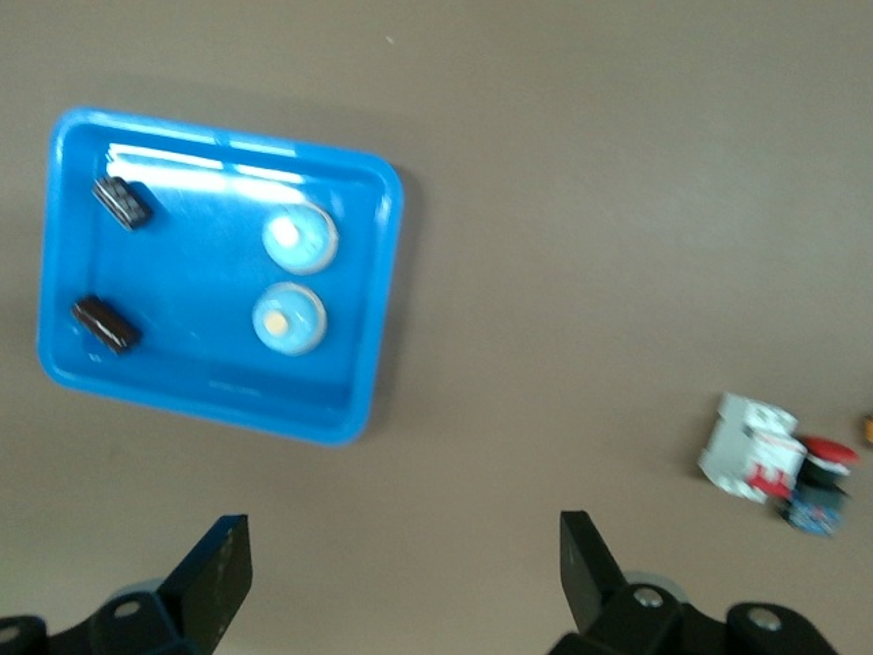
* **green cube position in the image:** green cube not found
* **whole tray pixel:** <358, 410>
